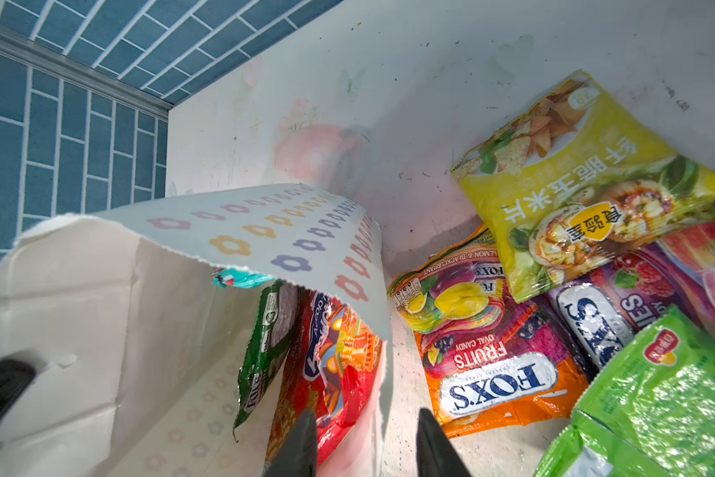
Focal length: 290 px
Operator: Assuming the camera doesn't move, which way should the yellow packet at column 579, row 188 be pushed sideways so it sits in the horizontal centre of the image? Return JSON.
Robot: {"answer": "left"}
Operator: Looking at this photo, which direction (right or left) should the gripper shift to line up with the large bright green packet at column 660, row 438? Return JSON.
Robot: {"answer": "right"}
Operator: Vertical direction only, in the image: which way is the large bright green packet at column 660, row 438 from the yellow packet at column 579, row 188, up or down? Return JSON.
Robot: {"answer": "down"}
